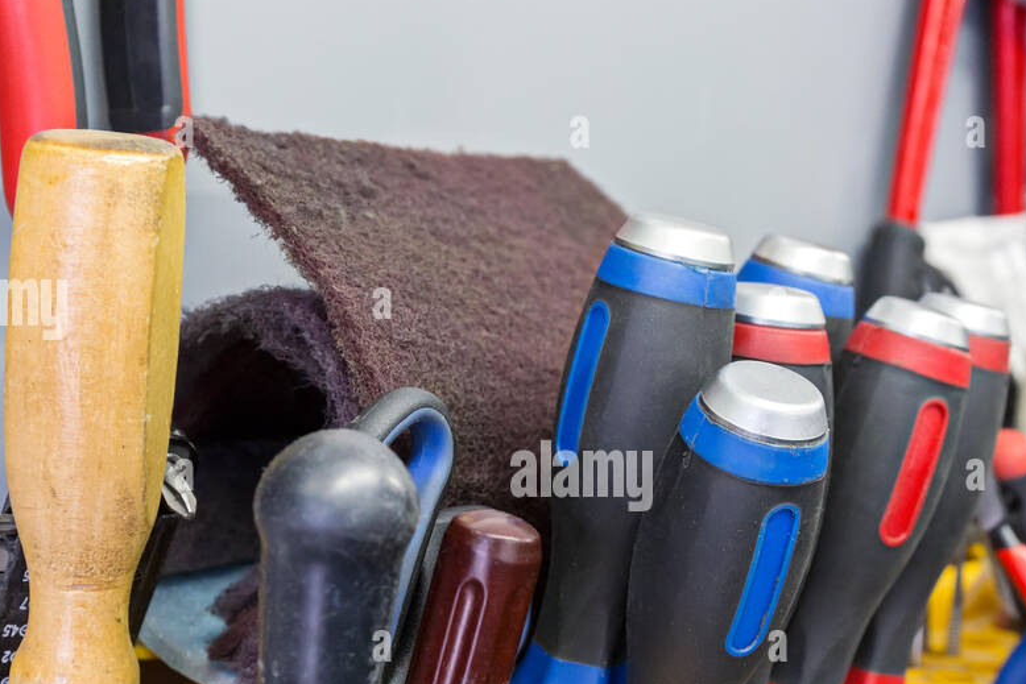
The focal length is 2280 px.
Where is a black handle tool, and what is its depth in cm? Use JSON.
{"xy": [318, 682], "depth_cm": 40.7}
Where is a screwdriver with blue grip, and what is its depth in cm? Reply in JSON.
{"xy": [623, 421], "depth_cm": 48.1}
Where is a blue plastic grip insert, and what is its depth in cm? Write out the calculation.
Position in the image: (580, 381)
Edges: (559, 464), (600, 301)
Size in pixels = sqrt((600 - 559)^2 + (464 - 301)^2) = 168 px
Real size: about 3.6 cm
Distance from the camera = focal length * real size / size in pixels = 2280 * 3.6 / 168 = 48.9 cm
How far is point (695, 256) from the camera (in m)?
0.481
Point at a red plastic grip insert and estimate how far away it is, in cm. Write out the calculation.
Position in the image: (914, 472)
Edges: (890, 546), (940, 398)
Size in pixels = sqrt((940 - 890)^2 + (546 - 398)^2) = 156 px
Real size: about 3.5 cm
Distance from the camera = focal length * real size / size in pixels = 2280 * 3.5 / 156 = 51.2 cm
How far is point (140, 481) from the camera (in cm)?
45.6
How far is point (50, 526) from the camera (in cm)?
45.2
